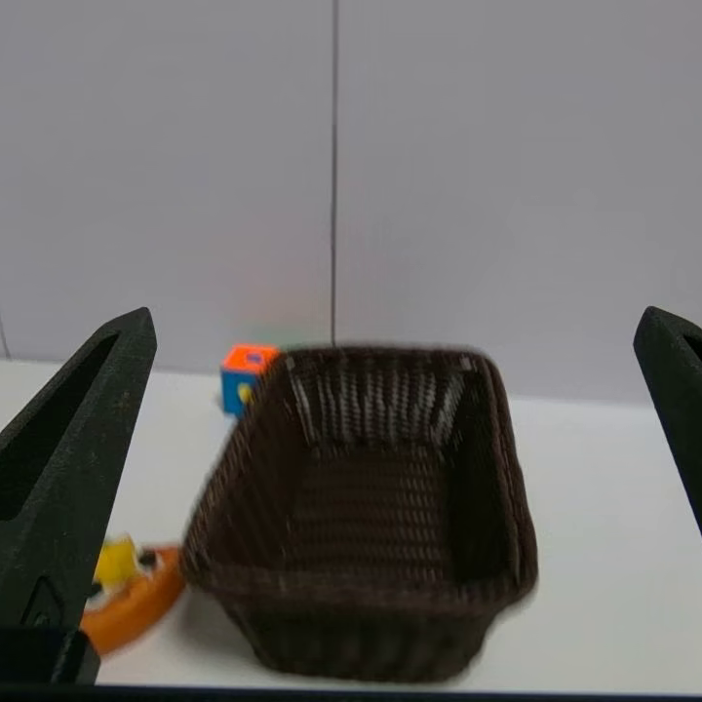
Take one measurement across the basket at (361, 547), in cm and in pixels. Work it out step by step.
Actual size ≈ 20.2 cm
Edges: (196, 508), (530, 519)
Size in pixels = √((530 − 196)² + (519 − 508)²) = 334 px
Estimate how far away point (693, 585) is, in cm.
47.1
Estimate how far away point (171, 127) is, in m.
0.621
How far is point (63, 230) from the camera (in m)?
0.689
